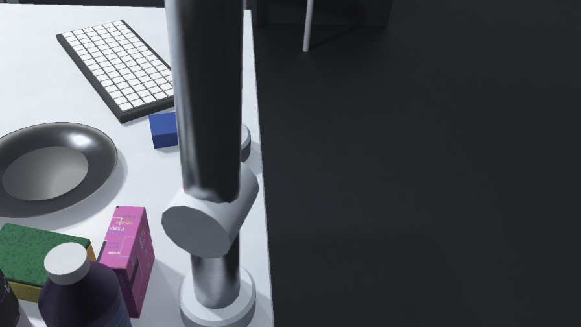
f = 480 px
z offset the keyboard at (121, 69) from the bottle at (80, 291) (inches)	17
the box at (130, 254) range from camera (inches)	18
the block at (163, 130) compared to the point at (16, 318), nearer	point at (16, 318)
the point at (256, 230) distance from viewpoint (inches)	23
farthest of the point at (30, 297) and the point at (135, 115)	point at (135, 115)
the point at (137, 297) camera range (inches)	19
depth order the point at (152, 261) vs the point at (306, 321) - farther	point at (306, 321)
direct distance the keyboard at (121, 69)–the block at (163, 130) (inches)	8
